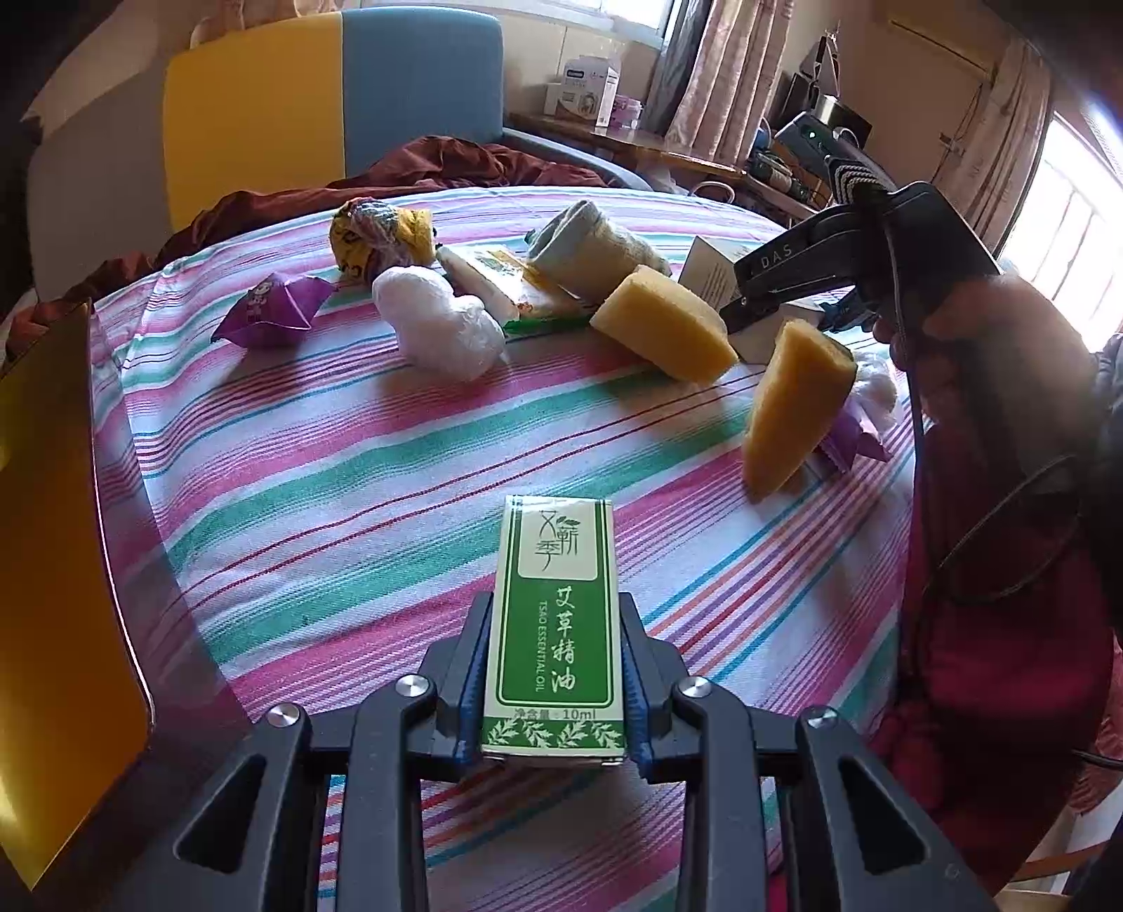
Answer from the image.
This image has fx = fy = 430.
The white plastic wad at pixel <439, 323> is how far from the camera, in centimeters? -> 17.2 centimeters
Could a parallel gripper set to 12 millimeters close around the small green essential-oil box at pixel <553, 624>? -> no
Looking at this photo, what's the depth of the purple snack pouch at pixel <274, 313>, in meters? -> 0.160 meters
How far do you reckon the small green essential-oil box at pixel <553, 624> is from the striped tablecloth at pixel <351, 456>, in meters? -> 0.107 meters
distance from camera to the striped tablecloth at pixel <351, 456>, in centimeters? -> 15.3 centimeters
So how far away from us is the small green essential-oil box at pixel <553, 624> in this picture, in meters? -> 0.093 meters
